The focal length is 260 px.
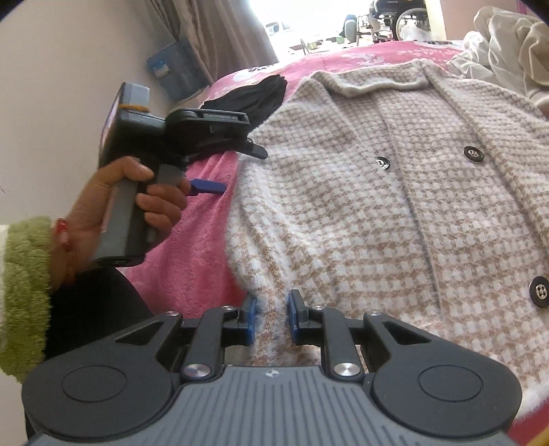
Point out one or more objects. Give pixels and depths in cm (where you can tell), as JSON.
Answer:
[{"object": "green sleeve", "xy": [21, 292]}, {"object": "folded black garment", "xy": [254, 96], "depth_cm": 48.7}, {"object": "blue box", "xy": [175, 69], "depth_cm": 119.4}, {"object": "beige-and-white houndstooth jacket", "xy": [395, 206], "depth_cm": 21.8}]

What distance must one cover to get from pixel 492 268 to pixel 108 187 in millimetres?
328

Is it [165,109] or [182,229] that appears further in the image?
[165,109]

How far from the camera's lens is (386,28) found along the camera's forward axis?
1.370 m

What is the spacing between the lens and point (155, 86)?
1.196 metres

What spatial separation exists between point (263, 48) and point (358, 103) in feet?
4.348

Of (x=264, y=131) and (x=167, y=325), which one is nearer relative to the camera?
(x=167, y=325)

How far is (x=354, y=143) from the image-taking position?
29.3 centimetres

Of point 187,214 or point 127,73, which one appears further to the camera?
point 127,73

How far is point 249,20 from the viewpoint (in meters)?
1.099

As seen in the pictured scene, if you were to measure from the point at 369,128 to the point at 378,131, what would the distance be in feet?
0.052

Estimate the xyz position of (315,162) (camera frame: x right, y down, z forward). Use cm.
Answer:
(4.5, -8.4, 28.7)

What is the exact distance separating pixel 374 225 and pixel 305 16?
81.65 inches

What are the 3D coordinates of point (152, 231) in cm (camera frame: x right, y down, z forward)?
(-11.2, -0.3, 21.1)

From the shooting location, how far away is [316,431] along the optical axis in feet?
0.123

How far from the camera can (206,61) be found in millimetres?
1266

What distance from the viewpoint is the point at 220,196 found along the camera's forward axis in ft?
1.050

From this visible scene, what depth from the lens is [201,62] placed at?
4.056 feet
